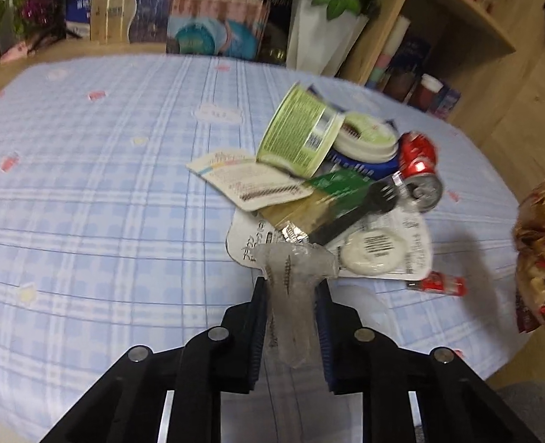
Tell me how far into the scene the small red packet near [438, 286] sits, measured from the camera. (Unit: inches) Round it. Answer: The small red packet near [438, 286] sits about 9 in away.
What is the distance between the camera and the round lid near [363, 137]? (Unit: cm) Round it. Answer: The camera is 28 cm from the round lid near [363, 137].
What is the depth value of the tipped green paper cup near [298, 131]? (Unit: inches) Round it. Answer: I'd estimate 8 in.
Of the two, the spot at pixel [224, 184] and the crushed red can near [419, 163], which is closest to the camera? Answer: The spot at pixel [224, 184], I think.
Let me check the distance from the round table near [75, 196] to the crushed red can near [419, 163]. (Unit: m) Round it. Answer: That's roughly 0.35 m.
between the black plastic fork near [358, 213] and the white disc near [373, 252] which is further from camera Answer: My answer is the black plastic fork.
